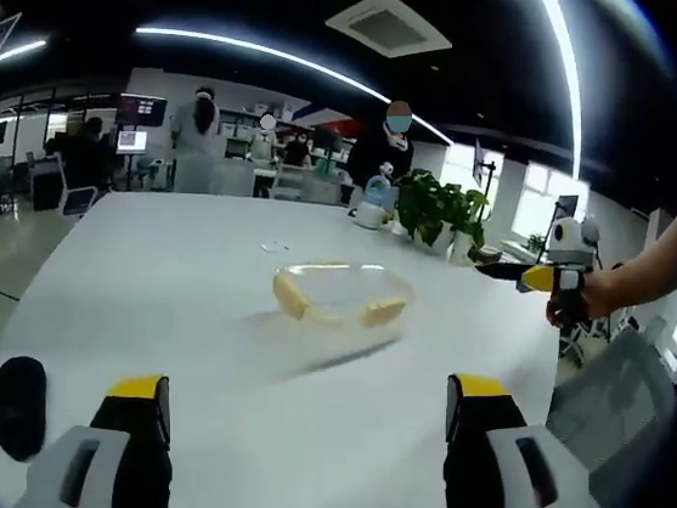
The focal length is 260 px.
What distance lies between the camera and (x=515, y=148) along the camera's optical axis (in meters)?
4.566

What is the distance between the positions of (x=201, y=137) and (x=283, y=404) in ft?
7.962

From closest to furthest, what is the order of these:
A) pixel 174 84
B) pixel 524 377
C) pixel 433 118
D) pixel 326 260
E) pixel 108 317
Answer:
pixel 108 317
pixel 524 377
pixel 326 260
pixel 174 84
pixel 433 118

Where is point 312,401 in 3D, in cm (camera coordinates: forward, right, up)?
(20.7, -2.1, -13.5)

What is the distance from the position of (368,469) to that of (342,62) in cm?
456.6

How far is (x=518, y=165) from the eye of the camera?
4.611m

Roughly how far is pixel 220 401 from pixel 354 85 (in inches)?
202.15

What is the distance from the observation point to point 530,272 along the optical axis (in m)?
0.211

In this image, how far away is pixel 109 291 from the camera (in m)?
0.243

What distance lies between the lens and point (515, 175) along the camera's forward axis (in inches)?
184.64

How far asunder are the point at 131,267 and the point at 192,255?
0.122 m

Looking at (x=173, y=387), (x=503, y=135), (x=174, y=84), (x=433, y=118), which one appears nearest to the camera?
(x=173, y=387)

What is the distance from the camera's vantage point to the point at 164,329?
22.8 cm

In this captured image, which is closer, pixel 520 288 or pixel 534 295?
pixel 520 288

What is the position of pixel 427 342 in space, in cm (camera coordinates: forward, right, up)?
(34.9, 13.2, -12.8)

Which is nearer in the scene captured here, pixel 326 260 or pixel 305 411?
pixel 305 411

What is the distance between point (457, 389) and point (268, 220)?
754mm

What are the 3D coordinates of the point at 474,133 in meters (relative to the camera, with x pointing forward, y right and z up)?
(4.428, 2.895, 2.519)

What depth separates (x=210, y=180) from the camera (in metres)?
2.071

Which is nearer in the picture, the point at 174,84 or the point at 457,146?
the point at 174,84

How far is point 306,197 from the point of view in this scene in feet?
9.245

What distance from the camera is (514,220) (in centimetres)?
477.2

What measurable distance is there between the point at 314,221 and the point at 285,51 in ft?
12.553
